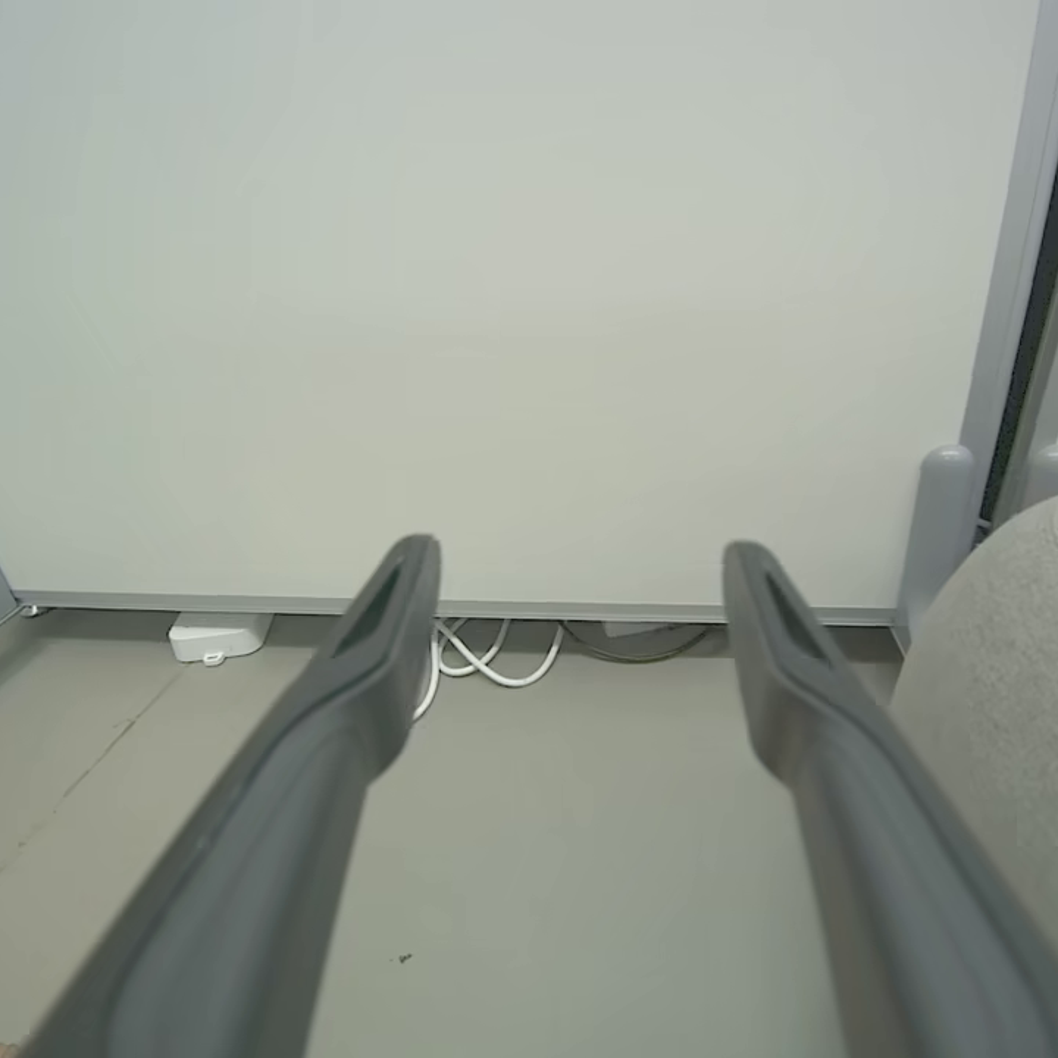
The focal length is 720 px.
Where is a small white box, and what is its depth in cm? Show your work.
Pixel: (212, 637)
Endpoints: (169, 639), (263, 639)
Size in pixels = 263 - 169 = 94 px
True size: about 9.7 cm
Depth = focal length * true size / size in pixels = 720 * 9.7 / 94 = 74.3 cm
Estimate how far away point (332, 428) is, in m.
0.624
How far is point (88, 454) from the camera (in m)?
0.668
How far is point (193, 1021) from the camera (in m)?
0.051
